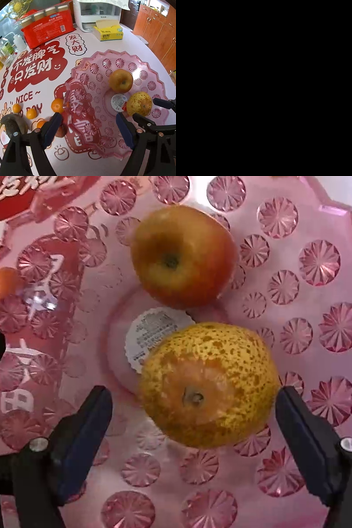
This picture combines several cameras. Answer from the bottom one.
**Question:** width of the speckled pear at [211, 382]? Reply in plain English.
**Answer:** Width-wise, the speckled pear at [211, 382] comes in at 7 centimeters.

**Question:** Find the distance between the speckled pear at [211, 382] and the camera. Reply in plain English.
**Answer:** From where the picture was taken, the speckled pear at [211, 382] is about 11 centimeters away.

